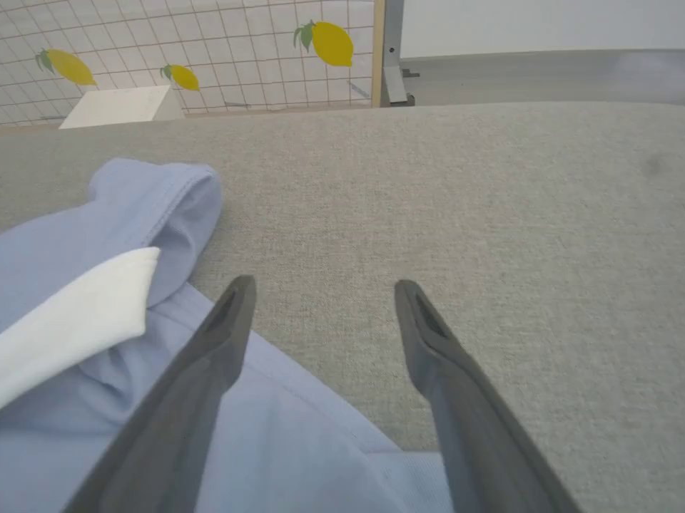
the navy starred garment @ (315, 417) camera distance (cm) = Can't see any navy starred garment.
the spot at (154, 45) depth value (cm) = 68.9
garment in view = Yes.
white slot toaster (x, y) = Not visible.
